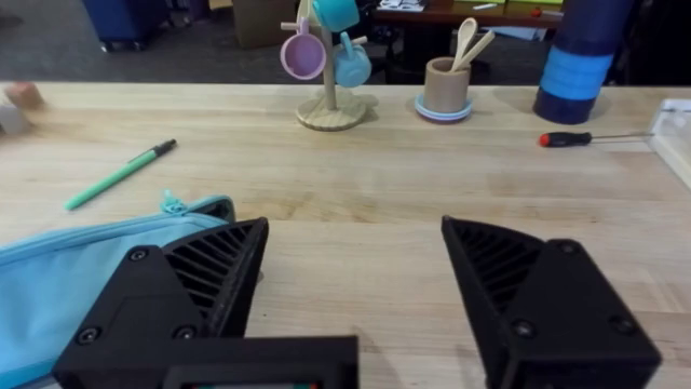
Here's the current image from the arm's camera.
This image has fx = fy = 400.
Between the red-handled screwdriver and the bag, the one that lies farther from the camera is the red-handled screwdriver.
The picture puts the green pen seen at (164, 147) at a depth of 0.501 m.
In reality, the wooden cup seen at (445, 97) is 0.056 m wide.
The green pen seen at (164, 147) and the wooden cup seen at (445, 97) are 0.369 m apart.
